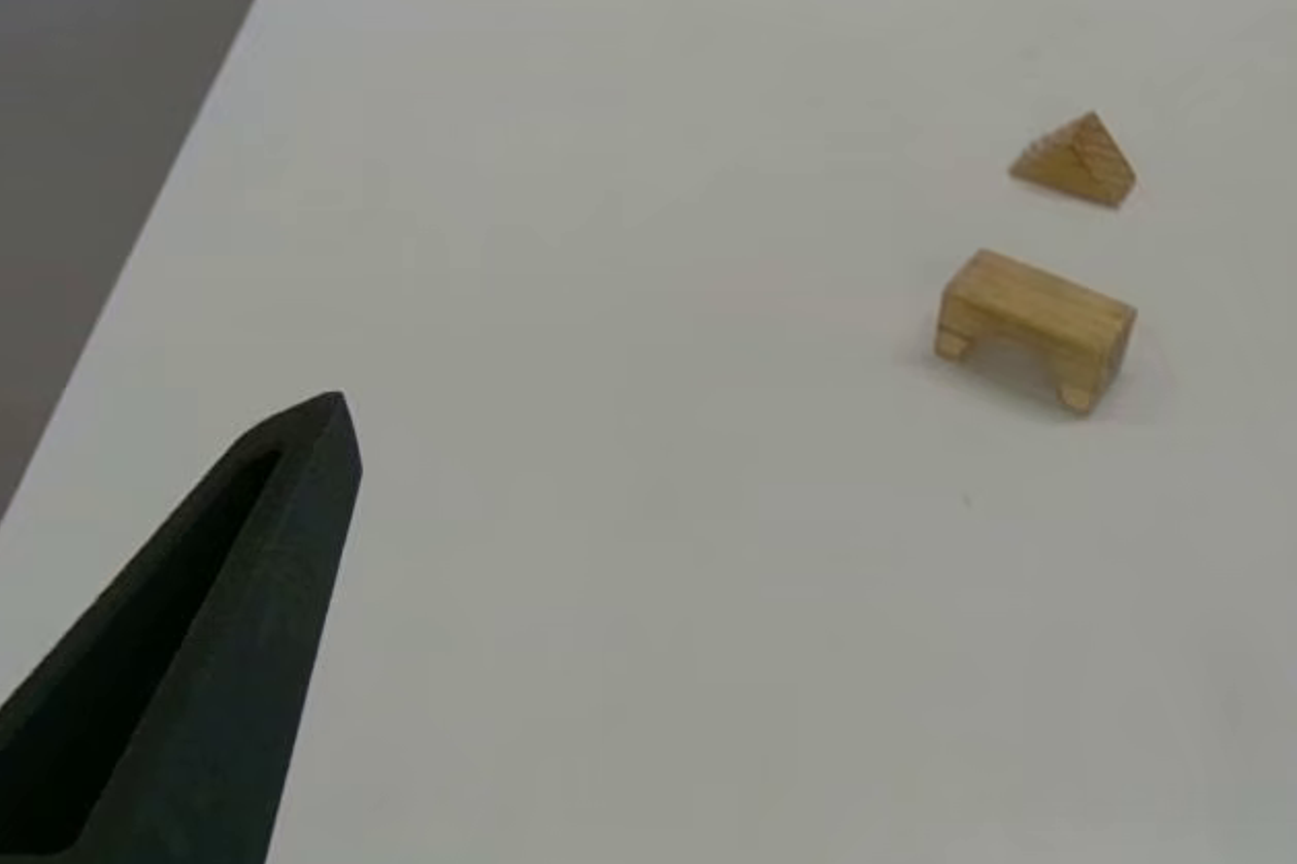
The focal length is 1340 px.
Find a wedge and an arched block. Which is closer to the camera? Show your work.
Wedge: pixel (1079, 163), depth ≈ 53.2 cm
Arched block: pixel (1034, 326), depth ≈ 44.7 cm
Compare the depths: 44.7 < 53.2
Closer: arched block
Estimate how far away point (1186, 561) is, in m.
0.418
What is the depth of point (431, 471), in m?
0.439
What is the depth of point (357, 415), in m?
0.455
